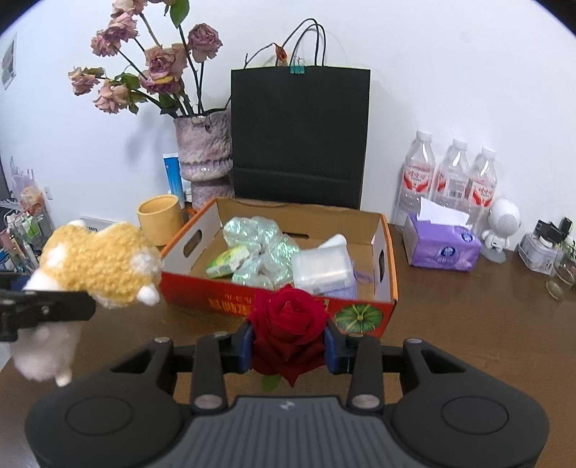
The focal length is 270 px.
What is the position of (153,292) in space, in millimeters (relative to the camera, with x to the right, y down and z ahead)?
(-79, 19, 143)

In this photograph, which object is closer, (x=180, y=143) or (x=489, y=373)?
(x=489, y=373)

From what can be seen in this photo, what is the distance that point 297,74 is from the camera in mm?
374

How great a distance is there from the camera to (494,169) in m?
0.40

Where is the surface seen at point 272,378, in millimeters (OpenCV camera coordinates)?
(-19, 139, 293)

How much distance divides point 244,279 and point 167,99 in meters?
0.43

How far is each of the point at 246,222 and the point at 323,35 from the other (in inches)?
16.48

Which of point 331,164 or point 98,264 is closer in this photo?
point 98,264

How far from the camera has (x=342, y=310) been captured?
1.020 ft

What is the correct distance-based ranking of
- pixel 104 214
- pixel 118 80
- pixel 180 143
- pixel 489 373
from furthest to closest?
pixel 104 214, pixel 180 143, pixel 118 80, pixel 489 373

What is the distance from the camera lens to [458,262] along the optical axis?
1.405 ft

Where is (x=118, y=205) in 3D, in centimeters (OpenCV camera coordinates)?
(-66.7, -21.6, 88.6)

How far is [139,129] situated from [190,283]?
63.2cm

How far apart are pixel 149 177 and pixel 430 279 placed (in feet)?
2.73

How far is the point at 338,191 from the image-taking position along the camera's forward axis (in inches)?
18.61

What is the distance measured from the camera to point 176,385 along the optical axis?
27.8 cm

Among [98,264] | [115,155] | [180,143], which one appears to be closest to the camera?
[98,264]

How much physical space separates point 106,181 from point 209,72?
2.074ft

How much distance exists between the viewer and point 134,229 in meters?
0.15

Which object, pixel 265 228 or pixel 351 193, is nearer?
pixel 265 228

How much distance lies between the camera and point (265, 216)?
0.52m

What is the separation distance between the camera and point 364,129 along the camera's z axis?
1.281 feet

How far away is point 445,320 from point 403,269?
12.9 centimetres
